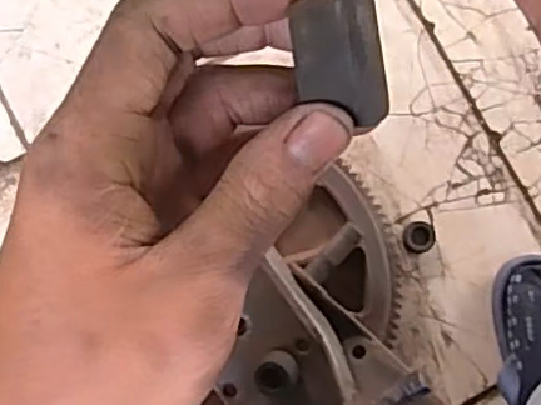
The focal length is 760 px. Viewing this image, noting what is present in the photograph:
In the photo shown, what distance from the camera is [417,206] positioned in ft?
2.438

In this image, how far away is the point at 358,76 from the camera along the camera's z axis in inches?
6.85

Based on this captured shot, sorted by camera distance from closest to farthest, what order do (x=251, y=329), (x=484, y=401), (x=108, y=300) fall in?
(x=108, y=300), (x=251, y=329), (x=484, y=401)

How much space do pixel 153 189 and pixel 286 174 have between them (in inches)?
1.81

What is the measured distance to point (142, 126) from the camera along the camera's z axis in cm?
18.5

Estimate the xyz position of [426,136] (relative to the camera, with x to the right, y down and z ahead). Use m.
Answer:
(0.155, -0.065, 0.753)

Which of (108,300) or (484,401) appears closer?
(108,300)

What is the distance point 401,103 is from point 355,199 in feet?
0.417

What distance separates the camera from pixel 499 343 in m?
0.707

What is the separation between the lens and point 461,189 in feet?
2.458

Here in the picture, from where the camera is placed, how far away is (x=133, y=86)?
182mm

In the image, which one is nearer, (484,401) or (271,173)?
(271,173)

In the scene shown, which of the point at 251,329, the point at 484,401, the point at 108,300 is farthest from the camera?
the point at 484,401

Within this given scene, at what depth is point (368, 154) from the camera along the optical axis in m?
0.738

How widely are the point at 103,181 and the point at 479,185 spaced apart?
2.046 feet

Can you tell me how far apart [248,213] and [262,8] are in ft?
0.166

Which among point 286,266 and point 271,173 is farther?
point 286,266

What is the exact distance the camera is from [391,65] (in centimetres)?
75.1

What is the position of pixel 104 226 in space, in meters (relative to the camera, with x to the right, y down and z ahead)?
(-0.038, 0.006, 0.178)

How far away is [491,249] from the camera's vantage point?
0.740m

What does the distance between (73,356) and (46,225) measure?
0.100ft

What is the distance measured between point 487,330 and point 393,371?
133 millimetres

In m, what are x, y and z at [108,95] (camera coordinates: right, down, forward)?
(-0.038, -0.025, 0.181)
